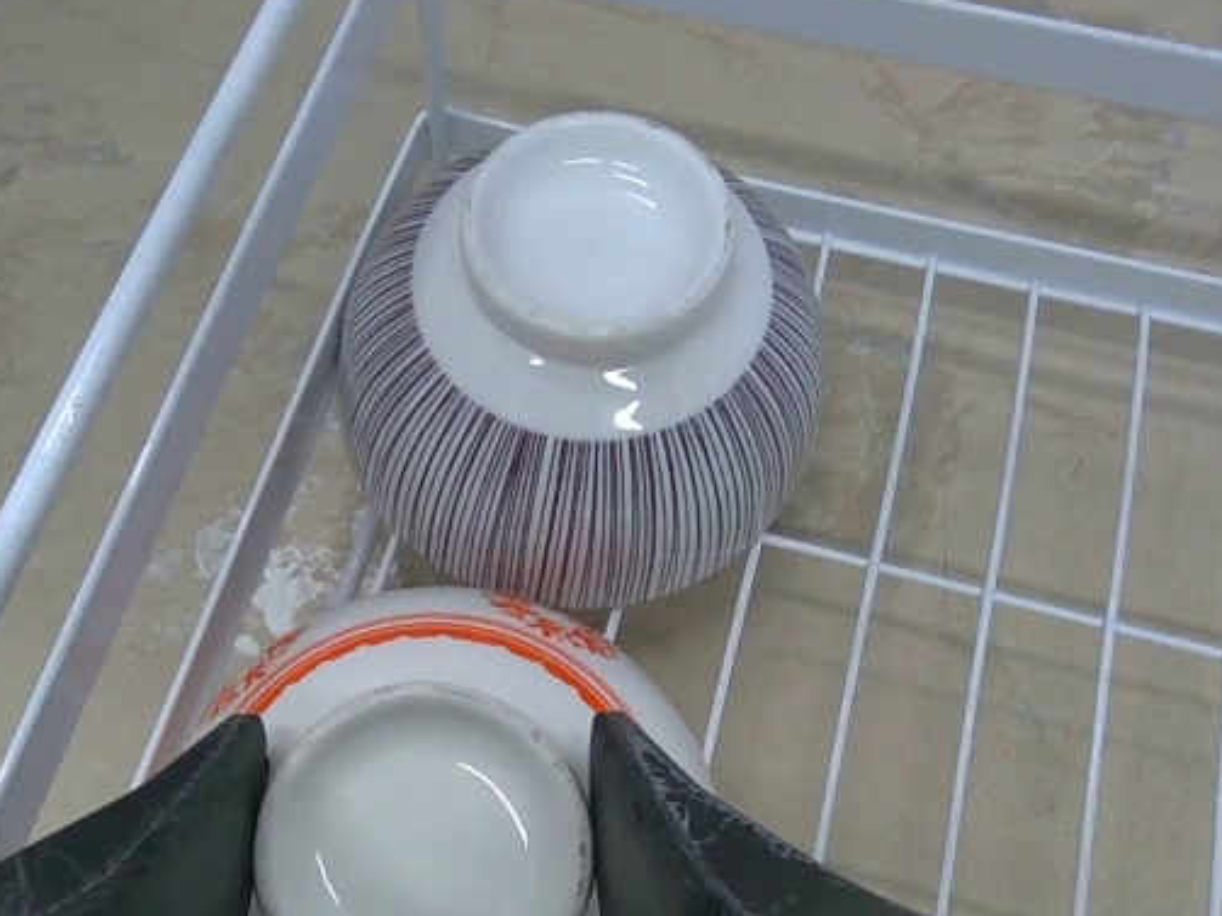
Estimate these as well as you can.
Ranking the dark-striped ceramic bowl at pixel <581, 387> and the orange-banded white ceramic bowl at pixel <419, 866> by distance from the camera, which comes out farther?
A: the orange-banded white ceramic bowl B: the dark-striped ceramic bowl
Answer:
B
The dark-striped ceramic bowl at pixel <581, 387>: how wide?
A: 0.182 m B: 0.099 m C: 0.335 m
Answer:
B
